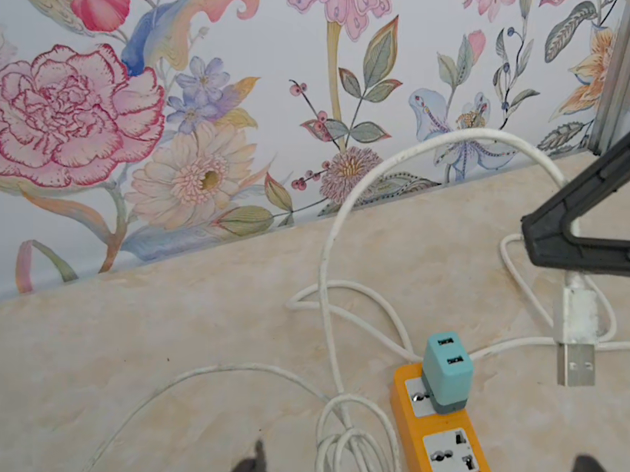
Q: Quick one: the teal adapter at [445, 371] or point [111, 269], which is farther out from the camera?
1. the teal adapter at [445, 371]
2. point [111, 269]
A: 2
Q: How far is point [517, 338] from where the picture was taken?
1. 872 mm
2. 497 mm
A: 2
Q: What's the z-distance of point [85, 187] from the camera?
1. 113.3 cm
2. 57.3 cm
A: 2
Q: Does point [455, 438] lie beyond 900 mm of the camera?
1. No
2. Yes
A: 1
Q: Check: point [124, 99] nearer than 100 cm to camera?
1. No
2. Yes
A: 2
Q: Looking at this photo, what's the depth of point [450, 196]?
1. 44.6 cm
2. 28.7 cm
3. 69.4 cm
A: 3
